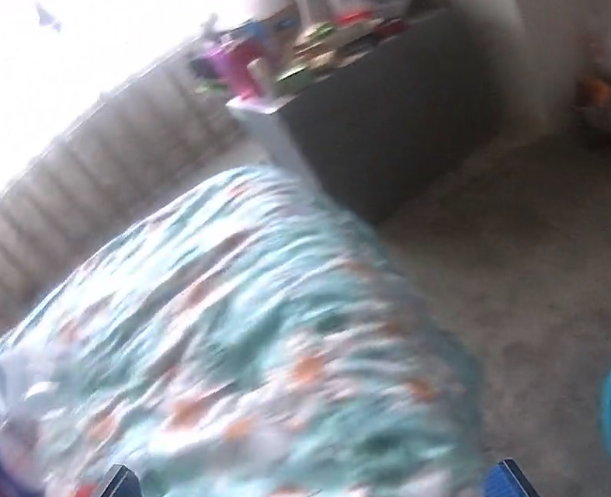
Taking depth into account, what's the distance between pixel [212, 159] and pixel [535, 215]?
1.693m
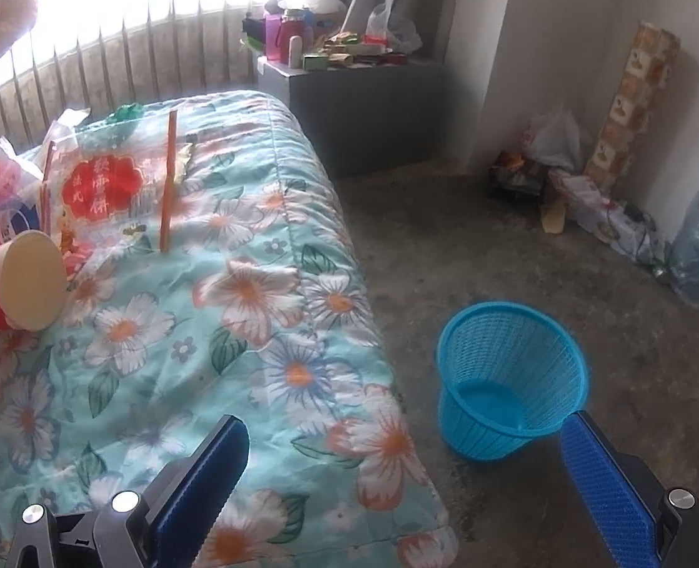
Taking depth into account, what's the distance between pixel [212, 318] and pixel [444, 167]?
1.352m
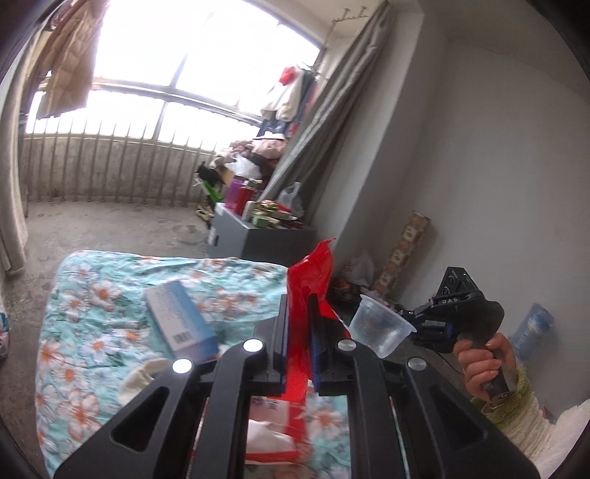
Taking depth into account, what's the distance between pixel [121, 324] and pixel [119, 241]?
1.296m
